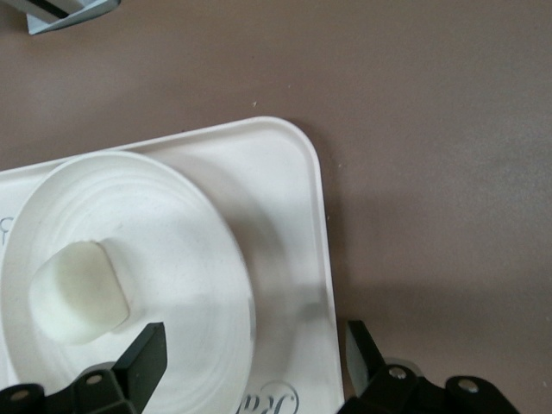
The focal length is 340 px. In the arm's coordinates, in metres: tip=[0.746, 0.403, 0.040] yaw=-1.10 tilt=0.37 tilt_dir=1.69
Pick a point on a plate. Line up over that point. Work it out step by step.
Plate: at (171, 247)
Going straight down, the gripper lands at: (279, 310)
Error right in the image ~ -0.072 m
Error up in the image ~ 0.035 m
Image right, in the arm's axes = (cos(yaw), sin(yaw)) = (cos(-1.10), sin(-1.10)) = (0.454, -0.891)
Image up, in the arm's axes = (-sin(yaw), cos(yaw)) = (0.891, 0.454)
Move = error right * image right + error up * image up = -0.072 * (0.454, -0.891) + 0.035 * (0.891, 0.454) = (-0.002, 0.080) m
Goal = tip + move = (0.746, 0.403) + (-0.002, 0.080) = (0.744, 0.483) m
Length of the move = sqrt((-0.002)**2 + 0.080**2) = 0.080 m
Lined up before moving (within 0.02 m)? 0.080 >= 0.02, so no
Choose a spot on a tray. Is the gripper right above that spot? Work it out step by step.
Tray: at (255, 167)
Going straight down, the gripper lands at: (279, 310)
Error right in the image ~ -0.012 m
Error up in the image ~ 0.084 m
Image right, in the arm's axes = (cos(yaw), sin(yaw)) = (cos(-1.10), sin(-1.10)) = (0.454, -0.891)
Image up, in the arm's axes = (-sin(yaw), cos(yaw)) = (0.891, 0.454)
Move = error right * image right + error up * image up = -0.012 * (0.454, -0.891) + 0.084 * (0.891, 0.454) = (0.069, 0.049) m
Goal = tip + move = (0.746, 0.403) + (0.069, 0.049) = (0.815, 0.452) m
Length of the move = sqrt(0.069**2 + 0.049**2) = 0.085 m
Lined up (within 0.02 m)? 0.085 >= 0.02, so no
